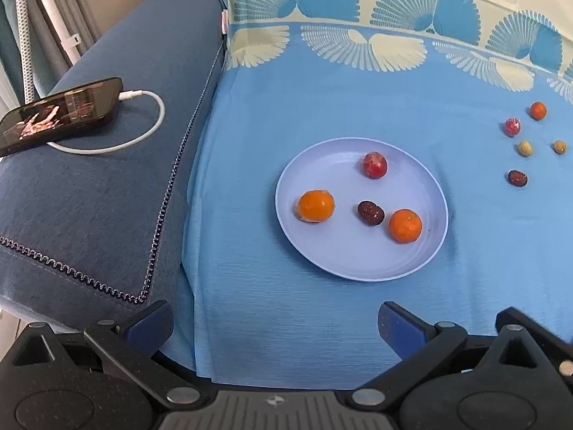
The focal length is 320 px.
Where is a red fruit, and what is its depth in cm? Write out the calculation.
Position in the image: (374, 164)
Edges: (374, 151), (374, 179)
Span in pixels = 179 − 151 = 28 px
Physical span ≈ 3.4 cm
Distance from the camera = focal length × physical span ÷ span in pixels = 320 × 3.4 ÷ 28 = 38.9 cm
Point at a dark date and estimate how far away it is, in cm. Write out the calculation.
Position in the image: (370, 213)
Edges: (359, 202), (380, 223)
Span in pixels = √((380 − 359)² + (223 − 202)²) = 30 px
Physical span ≈ 3.2 cm
Distance from the camera = focal length × physical span ÷ span in pixels = 320 × 3.2 ÷ 30 = 34.1 cm
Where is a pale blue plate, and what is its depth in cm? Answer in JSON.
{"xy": [329, 258], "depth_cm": 31.9}
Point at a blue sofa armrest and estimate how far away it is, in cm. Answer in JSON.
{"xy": [87, 207], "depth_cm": 22.2}
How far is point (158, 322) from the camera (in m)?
0.120
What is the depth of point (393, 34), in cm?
55.5
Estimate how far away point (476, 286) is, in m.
0.289
